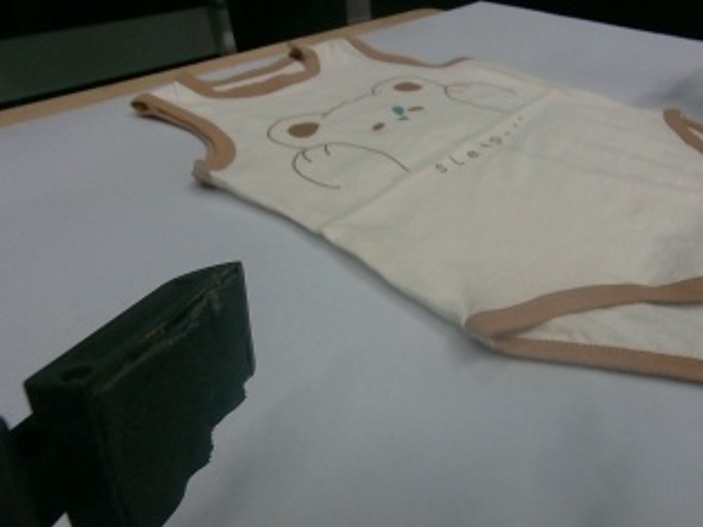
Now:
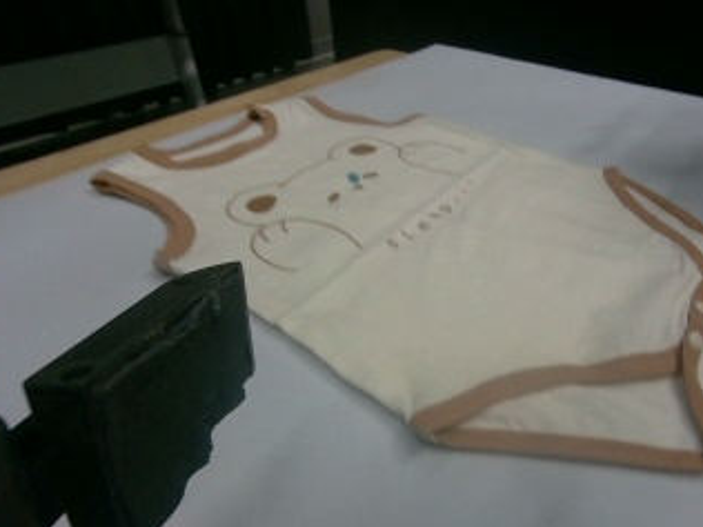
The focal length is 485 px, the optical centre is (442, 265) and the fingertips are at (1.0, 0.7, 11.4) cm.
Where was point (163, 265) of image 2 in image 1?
[204, 176]
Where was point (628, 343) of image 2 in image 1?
out of view
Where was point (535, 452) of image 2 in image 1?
[603, 364]
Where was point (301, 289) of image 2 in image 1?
[345, 203]
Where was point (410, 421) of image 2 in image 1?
[465, 325]
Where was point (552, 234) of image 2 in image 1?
[612, 166]
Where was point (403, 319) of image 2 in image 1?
[454, 234]
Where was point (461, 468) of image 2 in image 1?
[522, 375]
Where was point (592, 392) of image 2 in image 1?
[665, 311]
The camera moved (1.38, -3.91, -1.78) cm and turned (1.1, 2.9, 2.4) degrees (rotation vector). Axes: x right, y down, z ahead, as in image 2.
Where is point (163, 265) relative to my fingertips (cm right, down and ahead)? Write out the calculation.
Same point in image 1: (204, 176)
Lens distortion: small
With the camera's turn undone = (204, 176) rotated by (-1.1, -2.9, -2.4) degrees = (170, 194)
Shift in y = 194 - 265 = -71 px
Pixels from centre = 194 - 265 = -71 px
Depth = (focal length · move down - pixels from centre · move ahead) / shift = (485 · (-3.91) - (-71) · (-1.78)) / (-71) = (-1896.35 - 126.38) / (-71) = -2022.73 / (-71) = 28.5 cm
Right of the camera = (x - centre x) · depth / focal length = (163 - 442) · 28.5 / 485 = -16.4 cm
Down from the camera = (y - centre y) · depth / focal length = (265 - 265) · 28.5 / 485 = 0.0 cm
Offset = (right, down, depth) - fingertips = (-16.4, 0.0, 28.5) - (1.0, 0.7, 11.4) = (-17.4, -0.7, 17.1) cm
Between the fingers? no
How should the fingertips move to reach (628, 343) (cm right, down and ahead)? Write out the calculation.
Same point in image 1: out of view, so can't triangulate
Estimated depth ≈ 24.3 cm
Right of the camera = (x - centre x) · depth / focal length = (628 - 442) · 24.3 / 485 = 9.3 cm
Down from the camera = (y - centre y) · depth / focal length = (343 - 265) · 24.3 / 485 = 3.9 cm
Offset = (right, down, depth) - fingertips = (9.3, 3.9, 24.3) - (1.0, 0.7, 11.4) = (8.3, 3.2, 12.9) cm
Between the fingers? no
